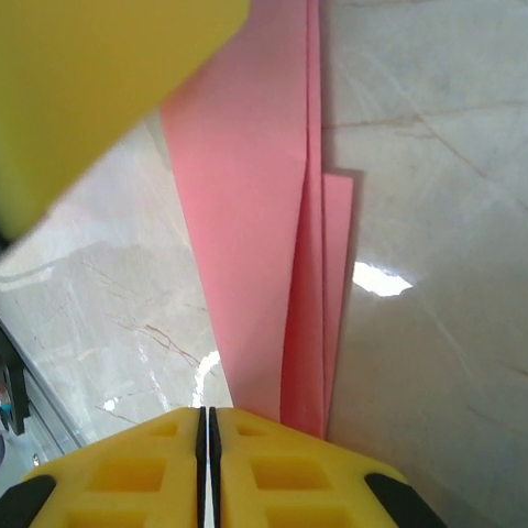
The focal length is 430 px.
The paper plane at (250, 220) sits 5 cm from the gripper's fingertips.
